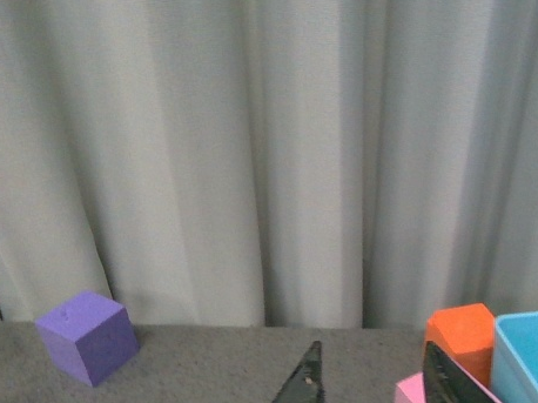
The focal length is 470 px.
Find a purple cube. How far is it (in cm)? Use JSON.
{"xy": [87, 336], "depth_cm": 43.5}
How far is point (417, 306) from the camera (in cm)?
56.3
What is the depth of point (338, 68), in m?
0.394
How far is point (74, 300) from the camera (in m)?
0.476
